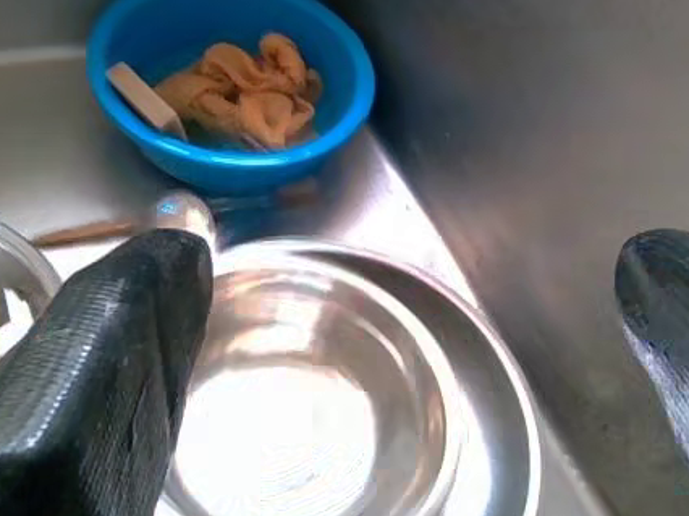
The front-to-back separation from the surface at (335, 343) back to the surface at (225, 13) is 9.4 centimetres.
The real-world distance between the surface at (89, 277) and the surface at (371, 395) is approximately 24.7 centimetres.
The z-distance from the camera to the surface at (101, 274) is 7.8 centimetres.
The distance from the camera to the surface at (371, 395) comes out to 31.2 centimetres.
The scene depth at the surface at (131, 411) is 7.1 centimetres.
